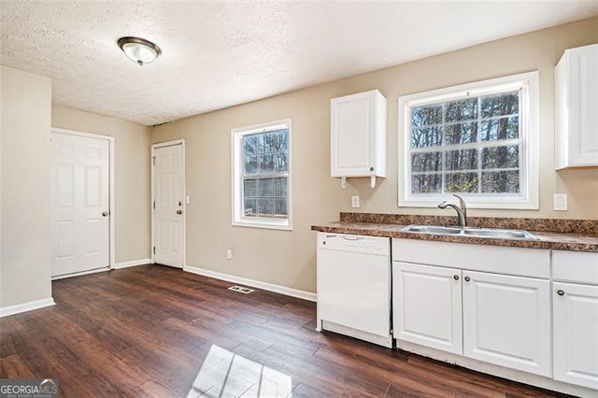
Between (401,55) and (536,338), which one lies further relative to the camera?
(401,55)

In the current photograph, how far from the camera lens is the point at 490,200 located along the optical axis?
234cm

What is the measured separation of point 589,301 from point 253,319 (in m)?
2.42

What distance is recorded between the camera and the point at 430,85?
258cm

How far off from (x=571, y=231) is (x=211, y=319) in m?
3.02

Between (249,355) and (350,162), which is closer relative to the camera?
(249,355)

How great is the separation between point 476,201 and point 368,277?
1.13 meters

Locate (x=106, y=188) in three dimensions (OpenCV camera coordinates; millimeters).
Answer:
(-3033, -170, 4488)

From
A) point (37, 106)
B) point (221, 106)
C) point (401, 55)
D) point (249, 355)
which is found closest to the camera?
point (249, 355)

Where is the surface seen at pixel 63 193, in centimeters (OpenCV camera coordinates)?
(-334, -7, 402)

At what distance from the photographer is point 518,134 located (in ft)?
7.54

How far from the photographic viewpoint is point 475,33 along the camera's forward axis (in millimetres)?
2205

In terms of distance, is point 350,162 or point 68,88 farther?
point 68,88

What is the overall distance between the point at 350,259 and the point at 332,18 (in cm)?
182

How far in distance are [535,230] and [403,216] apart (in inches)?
38.1

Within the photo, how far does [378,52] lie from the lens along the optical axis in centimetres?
251

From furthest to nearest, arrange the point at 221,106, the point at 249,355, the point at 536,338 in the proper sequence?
the point at 221,106, the point at 249,355, the point at 536,338

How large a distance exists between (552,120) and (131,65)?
144 inches

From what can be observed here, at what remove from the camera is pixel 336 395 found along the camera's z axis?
168 centimetres

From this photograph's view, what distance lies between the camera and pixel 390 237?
2160mm

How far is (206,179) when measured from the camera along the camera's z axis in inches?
168

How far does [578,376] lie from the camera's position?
1612mm

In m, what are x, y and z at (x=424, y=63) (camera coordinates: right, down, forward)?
(1.15, -1.24, 2.60)
